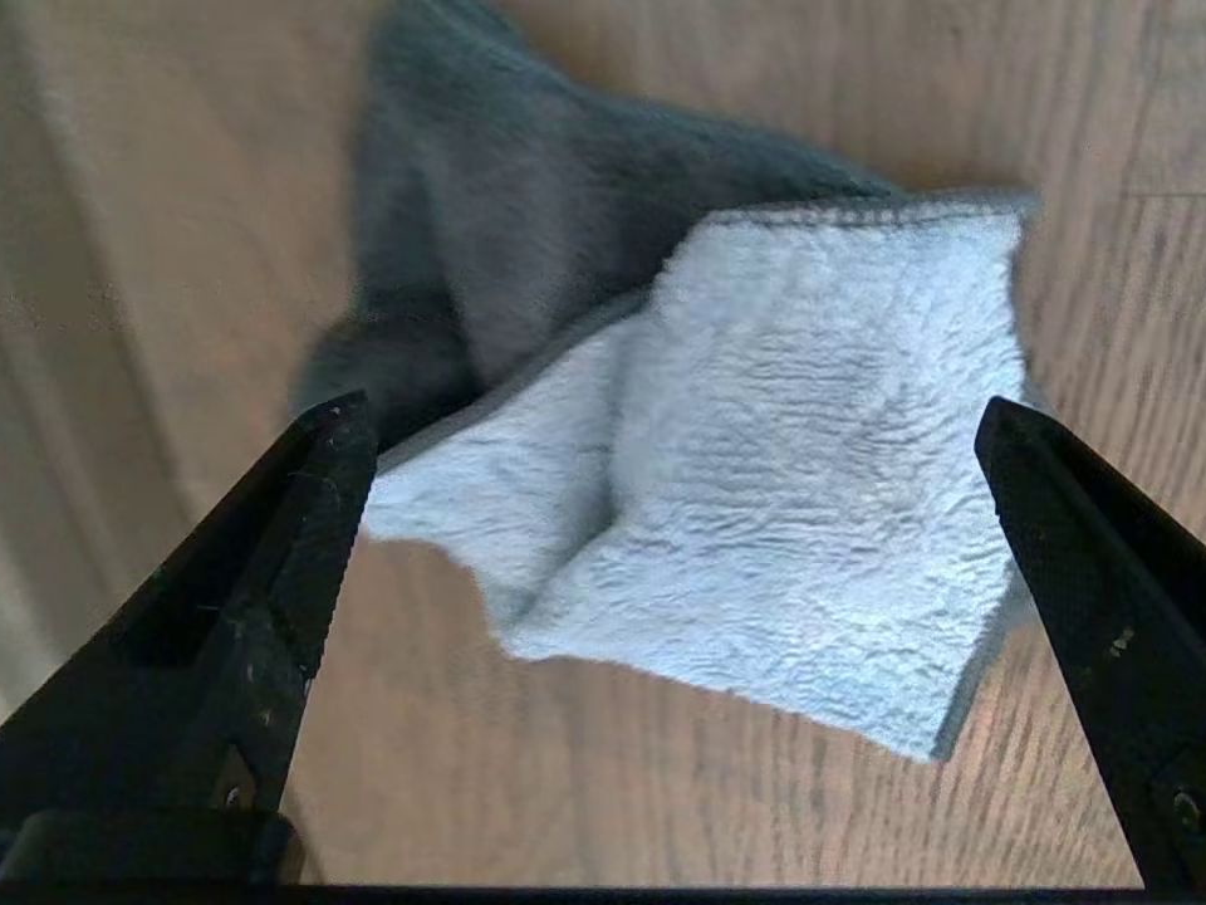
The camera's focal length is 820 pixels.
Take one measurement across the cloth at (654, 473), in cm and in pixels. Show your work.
Actual size: about 12.4 cm
Edge pixels: (607, 659), (742, 129)
Size in the image = sqrt((742 - 607)^2 + (659 - 129)^2) = 547 px
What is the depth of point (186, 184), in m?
0.196
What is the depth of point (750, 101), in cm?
16.1
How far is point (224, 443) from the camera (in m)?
0.235
